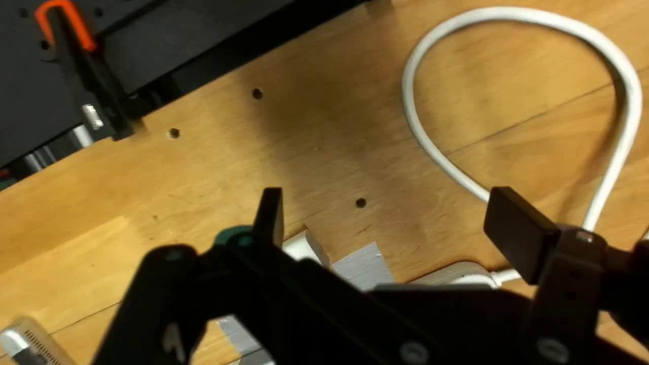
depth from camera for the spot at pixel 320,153 0.319 m.
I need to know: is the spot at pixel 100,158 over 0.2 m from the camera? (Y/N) Y.
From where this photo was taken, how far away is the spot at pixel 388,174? 0.317 m.
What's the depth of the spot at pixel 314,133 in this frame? 0.313 m.
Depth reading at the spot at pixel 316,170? 0.324 m.
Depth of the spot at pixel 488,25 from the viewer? 0.277 m.
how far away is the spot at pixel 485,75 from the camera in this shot 0.287 m.
